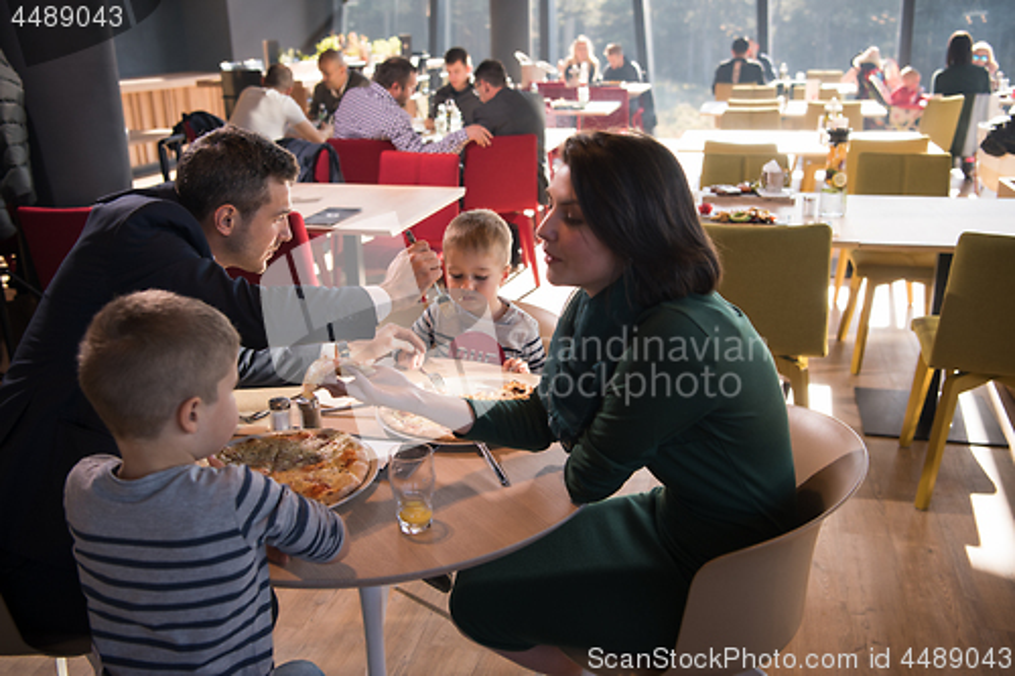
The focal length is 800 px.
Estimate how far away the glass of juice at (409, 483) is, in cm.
121.6
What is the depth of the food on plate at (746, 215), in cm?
314.8
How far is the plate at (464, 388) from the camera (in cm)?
172.5
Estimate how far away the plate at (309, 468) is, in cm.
135.1
